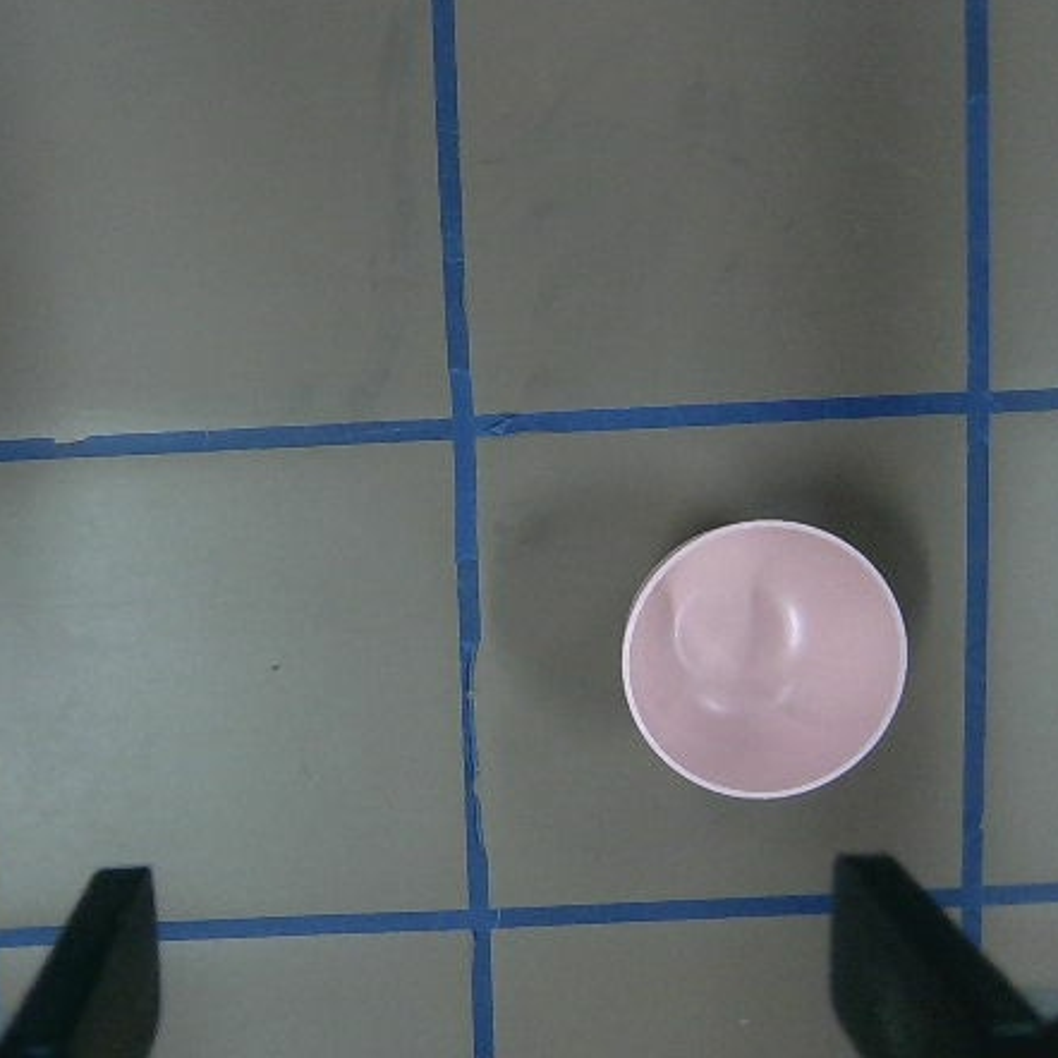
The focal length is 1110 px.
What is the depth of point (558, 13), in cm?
49.1
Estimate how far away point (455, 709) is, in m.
0.53
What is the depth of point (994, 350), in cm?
51.0
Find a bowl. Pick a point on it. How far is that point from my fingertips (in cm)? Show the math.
Where the fingertips would meet: at (487, 887), depth: about 16.0 cm
Bowl: at (764, 640), depth: about 52.5 cm
Ahead = object depth - fingertip depth = 52.5 - 16.0 = 36.5 cm
Right of the fingertips: about 15.8 cm
Down from the fingertips: about 1.5 cm
Distance = sqrt(ahead^2 + right^2 + down^2) = sqrt(36.5^2 + 15.8^2 + 1.5^2) = 39.8 cm
